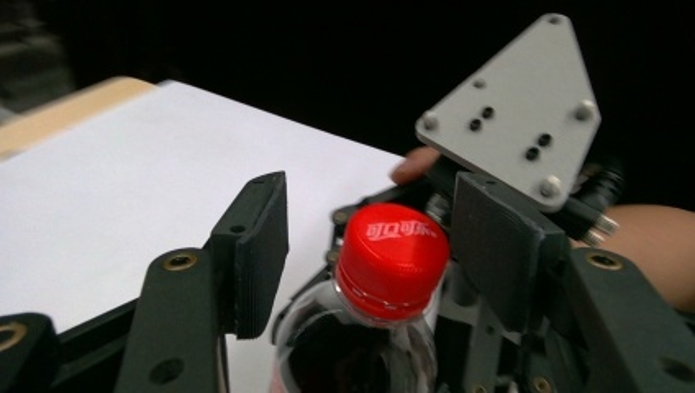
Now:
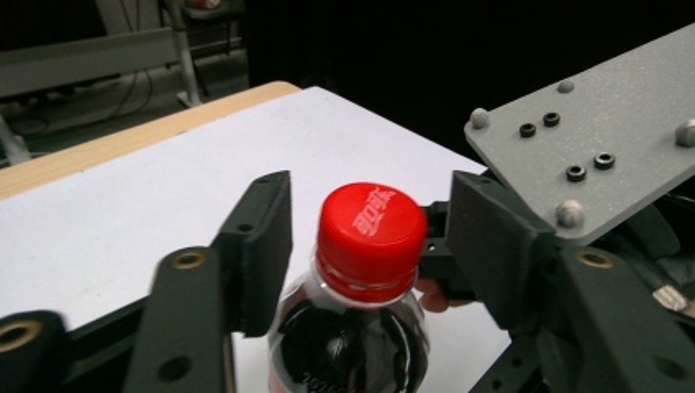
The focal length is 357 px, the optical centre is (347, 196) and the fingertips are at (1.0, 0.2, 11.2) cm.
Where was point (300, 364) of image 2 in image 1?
[312, 378]
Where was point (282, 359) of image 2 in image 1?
[290, 370]
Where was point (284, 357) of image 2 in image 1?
[292, 368]
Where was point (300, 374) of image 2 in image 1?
[311, 387]
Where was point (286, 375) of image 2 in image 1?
[293, 387]
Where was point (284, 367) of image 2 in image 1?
[291, 378]
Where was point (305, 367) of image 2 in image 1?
[317, 381]
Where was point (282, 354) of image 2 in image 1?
[290, 365]
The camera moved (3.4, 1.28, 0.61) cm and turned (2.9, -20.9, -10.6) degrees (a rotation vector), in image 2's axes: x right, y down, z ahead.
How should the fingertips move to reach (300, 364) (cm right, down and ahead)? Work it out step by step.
Match in image 1: (312, 378)
Lens distortion: small
With the camera's turn undone = (312, 378) rotated by (-2.9, 20.9, 10.6) degrees = (408, 407)
Shift in x = 408 − 300 = 108 px
Pixels from centre = 408 − 347 = 61 px
Depth = (focal length × move right − pixels from centre × move ahead) ÷ shift = (357 × 3.4 − 61 × 0.61) ÷ 108 = (1213.8 − 37.21) ÷ 108 = 1176.59 ÷ 108 = 10.9 cm
Right of the camera = (x − centre x) × depth ÷ focal length = (300 − 347) × 10.9 ÷ 357 = -1.4 cm
Down from the camera = (y − centre y) × depth ÷ focal length = (364 − 196) × 10.9 ÷ 357 = 5.1 cm
From the fingertips = (right, down, depth) − fingertips = (-1.4, 5.1, 10.9) − (1.0, 0.2, 11.2) = (-2.4, 4.9, -0.3) cm
Would closing now pinch that exact spot? no
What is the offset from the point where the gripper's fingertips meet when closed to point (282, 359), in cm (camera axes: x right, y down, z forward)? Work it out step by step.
Match in image 1: (290, 370)
Lens distortion: small
With the camera's turn undone = (290, 370) rotated by (-2.9, 20.9, 10.6) degrees = (387, 390)
Shift in x = 387 − 282 = 105 px
Pixels from centre = 387 − 347 = 40 px
Depth = (focal length × move right − pixels from centre × move ahead) ÷ shift = (357 × 3.4 − 40 × 0.61) ÷ 105 = (1213.8 − 24.4) ÷ 105 = 1189.4 ÷ 105 = 11.3 cm
Right of the camera = (x − centre x) × depth ÷ focal length = (282 − 347) × 11.3 ÷ 357 = -2.1 cm
Down from the camera = (y − centre y) × depth ÷ focal length = (359 − 196) × 11.3 ÷ 357 = 5.2 cm
From the fingertips = (right, down, depth) − fingertips = (-2.1, 5.2, 11.3) − (1.0, 0.2, 11.2) = (-3.1, 5.0, 0.1) cm
Would closing now pinch that exact spot? no
